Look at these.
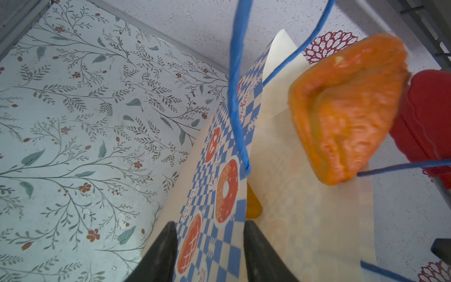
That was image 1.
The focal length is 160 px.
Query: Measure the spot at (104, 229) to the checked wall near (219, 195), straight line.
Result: 27.2 centimetres
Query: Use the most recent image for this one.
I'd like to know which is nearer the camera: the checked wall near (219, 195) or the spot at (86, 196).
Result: the checked wall near (219, 195)
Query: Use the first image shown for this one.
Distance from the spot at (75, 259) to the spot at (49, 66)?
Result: 33.4 centimetres
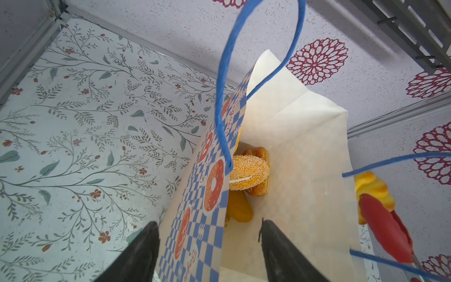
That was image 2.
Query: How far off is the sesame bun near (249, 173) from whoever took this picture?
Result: 28.0 centimetres
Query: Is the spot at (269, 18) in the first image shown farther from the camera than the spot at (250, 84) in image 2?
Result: yep
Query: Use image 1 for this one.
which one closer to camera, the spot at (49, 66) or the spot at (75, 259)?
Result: the spot at (75, 259)
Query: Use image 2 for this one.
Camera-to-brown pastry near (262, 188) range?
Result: 31.5 centimetres
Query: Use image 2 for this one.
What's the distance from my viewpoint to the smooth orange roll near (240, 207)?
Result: 32.2 centimetres
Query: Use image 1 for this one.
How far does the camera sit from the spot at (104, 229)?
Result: 27.2 centimetres
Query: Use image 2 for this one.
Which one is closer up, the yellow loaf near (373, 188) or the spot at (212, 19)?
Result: the yellow loaf near (373, 188)
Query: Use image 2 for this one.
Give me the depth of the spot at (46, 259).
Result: 25.2 centimetres
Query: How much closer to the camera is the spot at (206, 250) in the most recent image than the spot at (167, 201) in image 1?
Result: 20.6 centimetres
